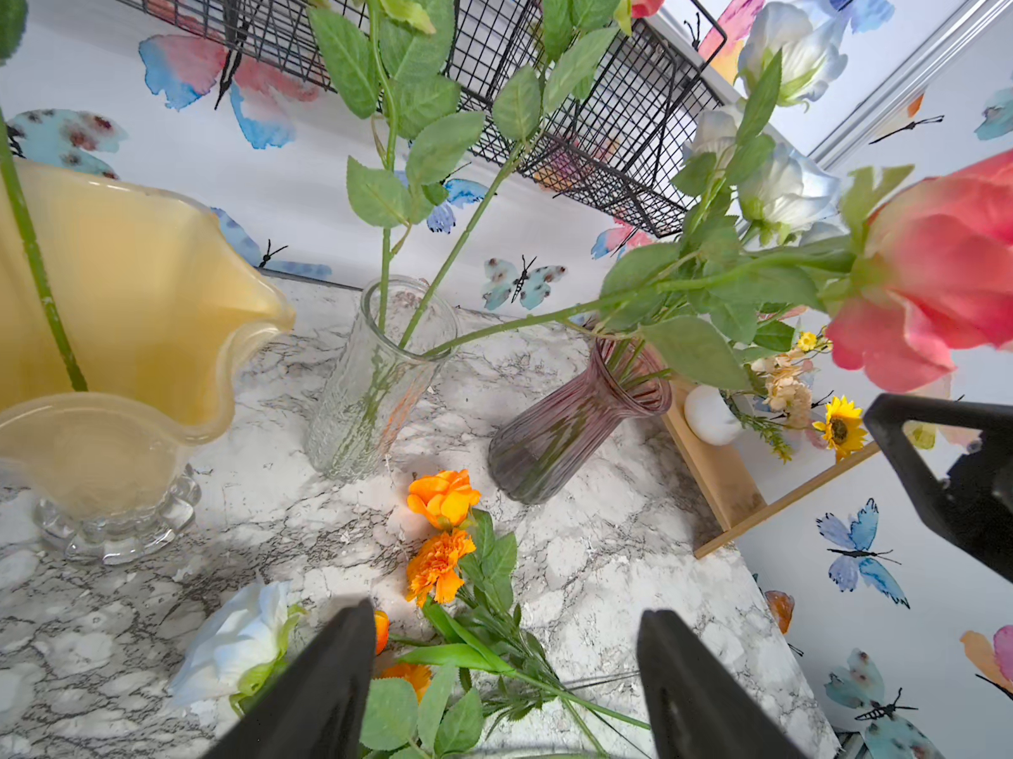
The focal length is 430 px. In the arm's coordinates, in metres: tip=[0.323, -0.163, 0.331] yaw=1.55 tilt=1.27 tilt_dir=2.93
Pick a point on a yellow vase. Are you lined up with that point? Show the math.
Yellow vase: pixel (168, 309)
Where the gripper would land if lowered straight down: (263, 750)
Gap right in the picture ≈ -0.135 m
Gap up in the picture ≈ 0.159 m
Picture right, in the arm's axes = (cos(yaw), sin(yaw)) = (cos(1.55), sin(1.55)) = (0.021, 1.000)
Picture up, in the arm's axes = (-sin(yaw), cos(yaw)) = (-1.000, 0.021)
Move = gap right * picture right + gap up * picture up = -0.135 * (0.021, 1.000) + 0.159 * (-1.000, 0.021) = (-0.162, -0.132) m
New position = tip + move = (0.323, -0.163) + (-0.162, -0.132) = (0.161, -0.295) m
Length of the move = sqrt((-0.162)^2 + (-0.132)^2) = 0.209 m
Lined up (within 0.02 m)? 0.209 >= 0.02, so no
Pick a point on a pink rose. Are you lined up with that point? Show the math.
Pink rose: pixel (978, 241)
Where the gripper would land if lowered straight down: (263, 750)
Gap right in the picture ≈ 0.099 m
Gap up in the picture ≈ 0.088 m
Picture right, in the arm's axes = (cos(yaw), sin(yaw)) = (cos(1.55), sin(1.55)) = (0.021, 1.000)
Picture up, in the arm's axes = (-sin(yaw), cos(yaw)) = (-1.000, 0.021)
Move = gap right * picture right + gap up * picture up = 0.099 * (0.021, 1.000) + 0.088 * (-1.000, 0.021) = (-0.086, 0.101) m
New position = tip + move = (0.323, -0.163) + (-0.086, 0.101) = (0.237, -0.062) m
Length of the move = sqrt((-0.086)^2 + 0.101^2) = 0.133 m
Lined up (within 0.02 m)? 0.133 >= 0.02, so no
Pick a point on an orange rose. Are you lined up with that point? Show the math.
Orange rose: pixel (442, 496)
Where the gripper would land if lowered straight down: (263, 750)
Gap right in the picture ≈ 0.090 m
Gap up in the picture ≈ 0.182 m
Picture right, in the arm's axes = (cos(yaw), sin(yaw)) = (cos(1.55), sin(1.55)) = (0.021, 1.000)
Picture up, in the arm's axes = (-sin(yaw), cos(yaw)) = (-1.000, 0.021)
Move = gap right * picture right + gap up * picture up = 0.090 * (0.021, 1.000) + 0.182 * (-1.000, 0.021) = (-0.180, 0.094) m
New position = tip + move = (0.323, -0.163) + (-0.180, 0.094) = (0.143, -0.069) m
Length of the move = sqrt((-0.180)^2 + 0.094^2) = 0.203 m
Lined up (within 0.02 m)? 0.203 >= 0.02, so no
